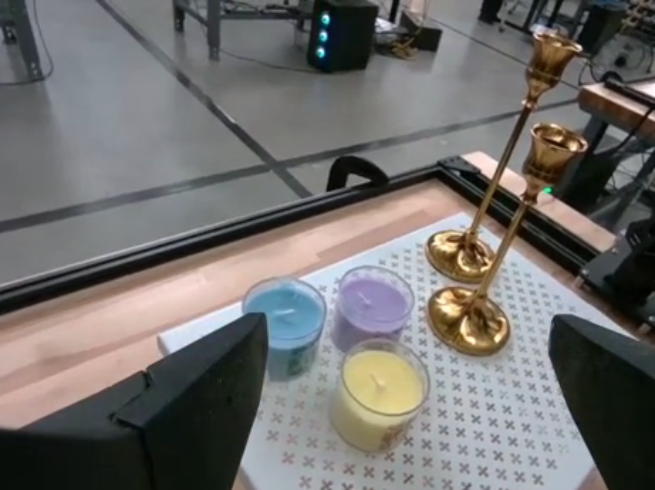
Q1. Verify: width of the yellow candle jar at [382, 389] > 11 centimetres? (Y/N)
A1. N

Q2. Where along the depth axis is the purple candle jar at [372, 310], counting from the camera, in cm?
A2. about 30.1 centimetres

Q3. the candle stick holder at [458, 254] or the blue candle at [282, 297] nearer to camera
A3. the blue candle

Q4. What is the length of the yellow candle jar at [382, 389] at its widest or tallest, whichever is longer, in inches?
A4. about 2.5 inches

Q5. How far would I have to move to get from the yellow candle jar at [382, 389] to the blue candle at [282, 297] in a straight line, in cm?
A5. about 8.6 centimetres

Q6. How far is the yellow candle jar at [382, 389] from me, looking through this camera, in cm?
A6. about 25.1 centimetres

